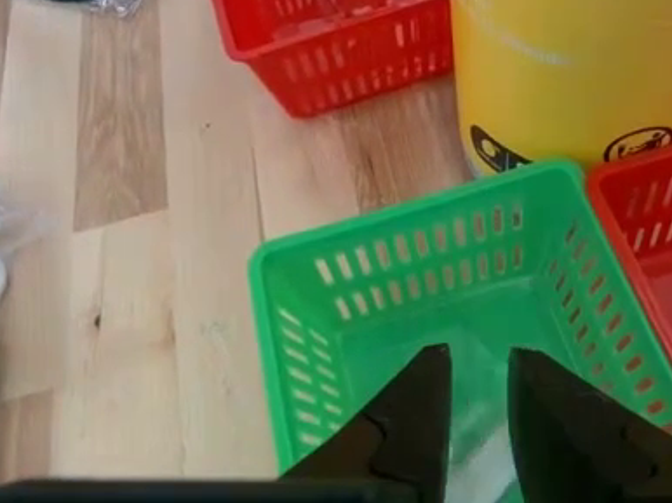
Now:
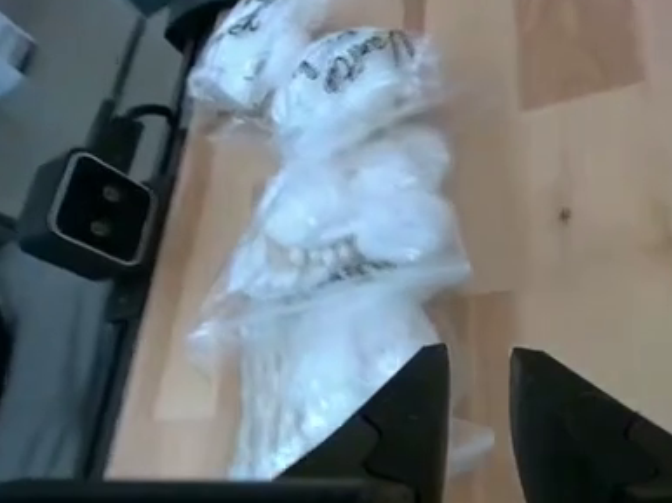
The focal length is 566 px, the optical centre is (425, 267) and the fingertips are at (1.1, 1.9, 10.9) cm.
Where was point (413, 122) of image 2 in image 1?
out of view
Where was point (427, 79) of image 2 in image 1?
out of view
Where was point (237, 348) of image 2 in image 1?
out of view
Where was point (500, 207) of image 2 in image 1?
[47, 317]
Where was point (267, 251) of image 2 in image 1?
out of view
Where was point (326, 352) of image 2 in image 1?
out of view
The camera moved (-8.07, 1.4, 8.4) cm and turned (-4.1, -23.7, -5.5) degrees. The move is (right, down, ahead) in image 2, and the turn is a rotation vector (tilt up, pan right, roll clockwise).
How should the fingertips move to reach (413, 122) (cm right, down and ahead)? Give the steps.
Same point in image 1: out of view, so can't triangulate
Estimated depth ≈ 21.4 cm
Right of the camera = (x − centre x) × depth ÷ focal length = (413 − 425) × 21.4 ÷ 566 = -0.5 cm
Down from the camera = (y − centre y) × depth ÷ focal length = (122 − 267) × 21.4 ÷ 566 = -5.5 cm
From the fingertips = (right, down, depth) − fingertips = (-0.5, -5.5, 21.4) − (1.1, 1.9, 10.9) = (-1.6, -7.4, 10.5) cm
Would closing now pinch that exact spot? no
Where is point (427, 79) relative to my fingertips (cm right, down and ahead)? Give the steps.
Same point in image 1: out of view, so can't triangulate
Estimated depth ≈ 21.6 cm
Right of the camera = (x − centre x) × depth ÷ focal length = (427 − 425) × 21.6 ÷ 566 = 0.1 cm
Down from the camera = (y − centre y) × depth ÷ focal length = (79 − 267) × 21.6 ÷ 566 = -7.2 cm
From the fingertips = (right, down, depth) − fingertips = (0.1, -7.2, 21.6) − (1.1, 1.9, 10.9) = (-1.0, -9.1, 10.7) cm
Would closing now pinch that exact spot? no
